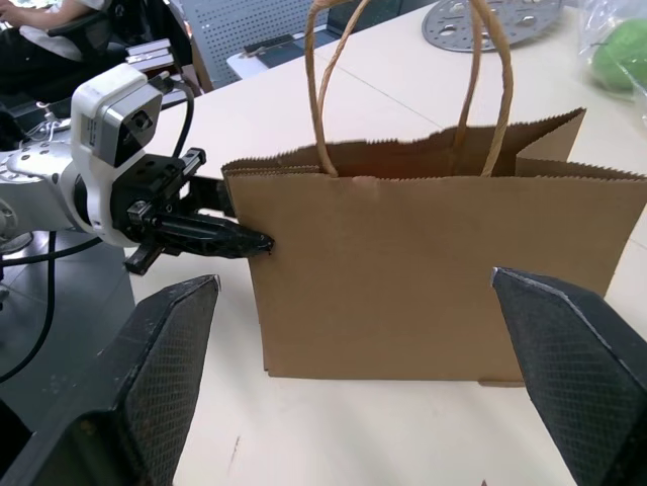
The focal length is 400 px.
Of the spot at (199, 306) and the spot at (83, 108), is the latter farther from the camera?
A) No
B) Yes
B
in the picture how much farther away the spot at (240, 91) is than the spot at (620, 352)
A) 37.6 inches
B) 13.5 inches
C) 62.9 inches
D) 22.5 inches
D
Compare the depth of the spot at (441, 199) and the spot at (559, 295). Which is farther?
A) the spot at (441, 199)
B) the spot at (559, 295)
A
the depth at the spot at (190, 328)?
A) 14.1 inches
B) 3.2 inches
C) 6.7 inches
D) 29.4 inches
B
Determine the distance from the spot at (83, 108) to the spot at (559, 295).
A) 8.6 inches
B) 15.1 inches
A
